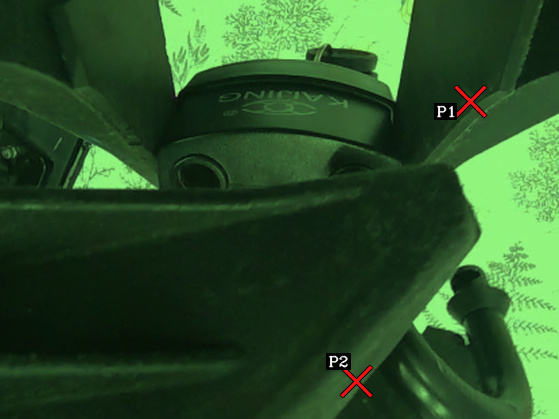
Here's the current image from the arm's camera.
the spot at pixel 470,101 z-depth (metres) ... 0.087
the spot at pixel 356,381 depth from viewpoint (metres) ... 0.059
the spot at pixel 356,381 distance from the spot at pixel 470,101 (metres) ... 0.052
